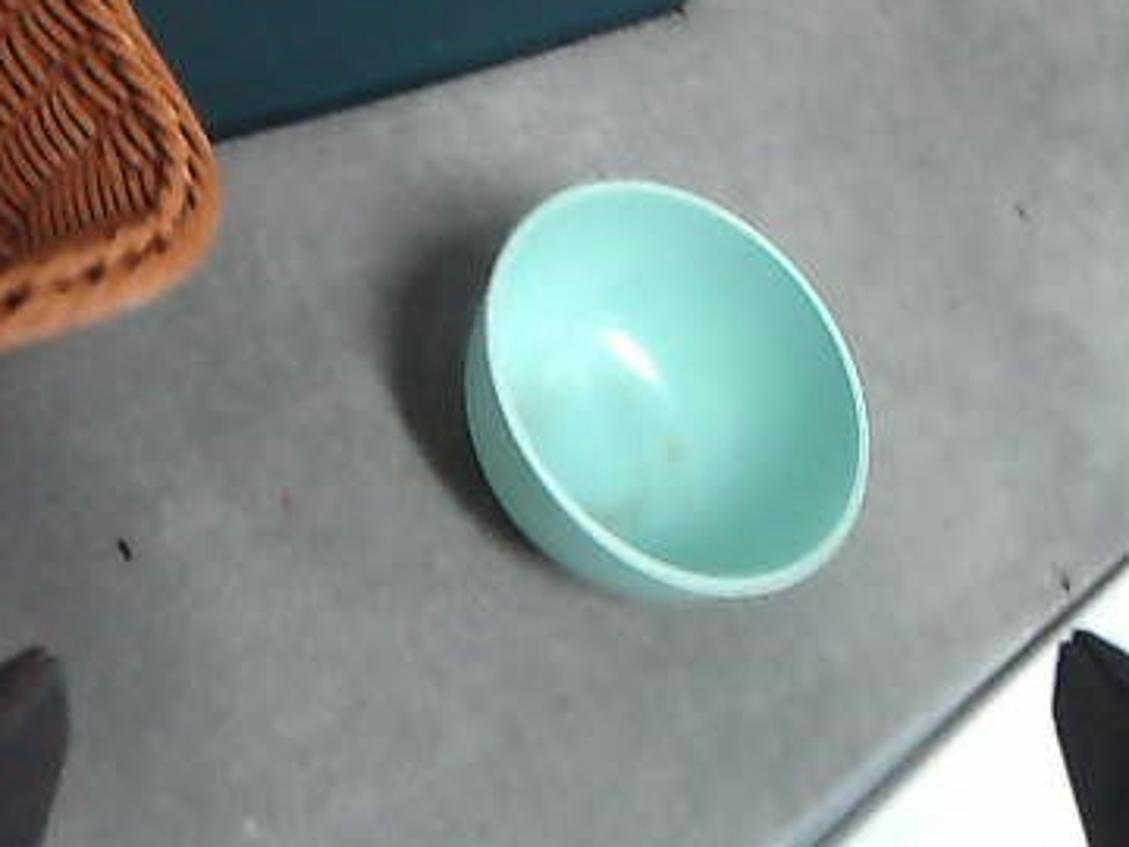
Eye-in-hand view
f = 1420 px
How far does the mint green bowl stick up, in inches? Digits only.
2.2

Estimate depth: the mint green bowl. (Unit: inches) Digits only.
17.0

